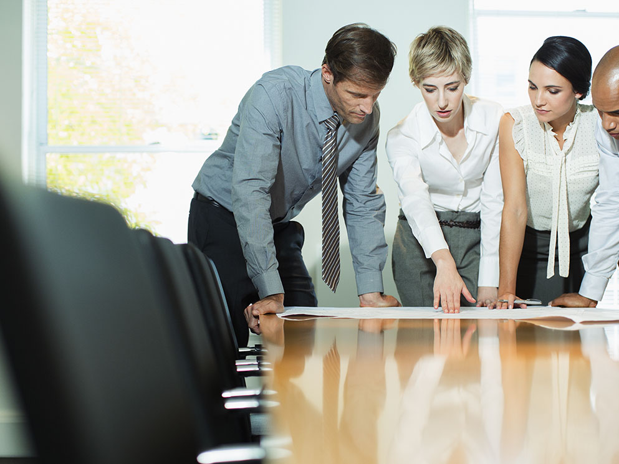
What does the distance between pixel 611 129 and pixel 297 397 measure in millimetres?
1689

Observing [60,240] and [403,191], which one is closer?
[60,240]

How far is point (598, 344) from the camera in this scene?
991 mm

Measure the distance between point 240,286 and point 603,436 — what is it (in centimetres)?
180

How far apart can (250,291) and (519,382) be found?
1575 mm

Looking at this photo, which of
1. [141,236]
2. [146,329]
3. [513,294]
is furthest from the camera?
[513,294]

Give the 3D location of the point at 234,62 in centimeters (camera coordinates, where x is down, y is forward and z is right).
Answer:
(-116, 417, -51)

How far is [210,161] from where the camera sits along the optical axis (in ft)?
7.65

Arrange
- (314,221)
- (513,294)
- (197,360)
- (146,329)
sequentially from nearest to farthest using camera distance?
(146,329)
(197,360)
(513,294)
(314,221)

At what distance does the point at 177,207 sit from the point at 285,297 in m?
1.98

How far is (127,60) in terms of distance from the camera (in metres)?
4.19

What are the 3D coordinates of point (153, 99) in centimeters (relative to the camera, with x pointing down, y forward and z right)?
(-90, 417, -105)

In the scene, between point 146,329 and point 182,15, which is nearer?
point 146,329

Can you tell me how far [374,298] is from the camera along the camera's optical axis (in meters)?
2.17

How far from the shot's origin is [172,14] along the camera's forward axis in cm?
421

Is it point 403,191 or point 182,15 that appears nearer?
point 403,191

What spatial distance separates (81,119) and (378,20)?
2.12 metres

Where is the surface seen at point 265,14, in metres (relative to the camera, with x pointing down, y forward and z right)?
(-1.49, 4.16, -0.30)

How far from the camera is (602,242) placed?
2113 millimetres

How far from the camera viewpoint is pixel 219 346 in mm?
1426

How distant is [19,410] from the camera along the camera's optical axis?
34 centimetres

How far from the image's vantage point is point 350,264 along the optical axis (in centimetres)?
397

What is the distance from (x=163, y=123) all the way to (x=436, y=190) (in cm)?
232
